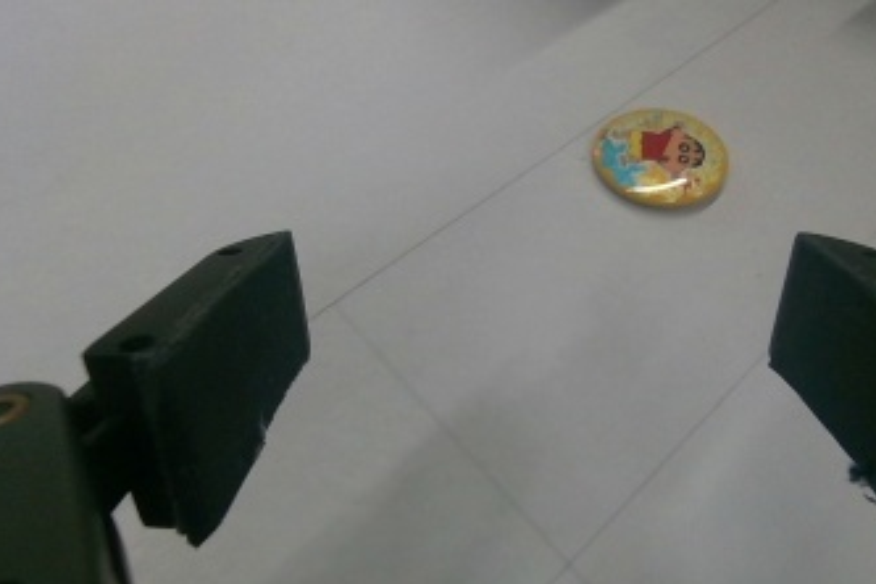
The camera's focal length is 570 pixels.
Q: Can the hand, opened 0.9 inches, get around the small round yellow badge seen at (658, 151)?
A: No.
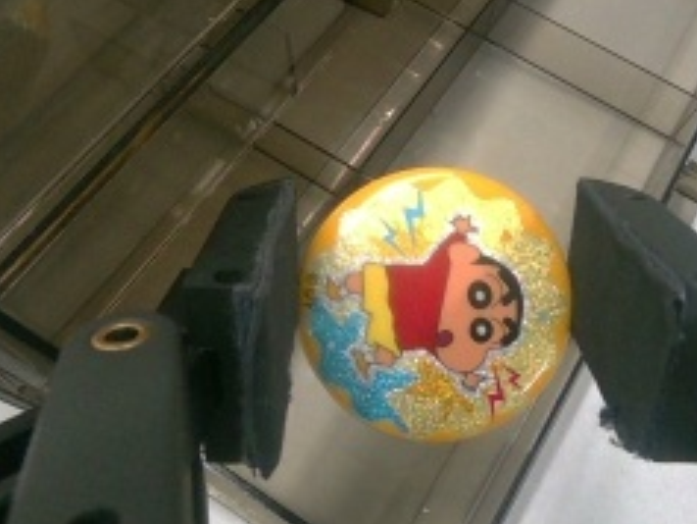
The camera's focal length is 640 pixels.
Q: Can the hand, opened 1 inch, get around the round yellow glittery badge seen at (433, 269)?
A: No.
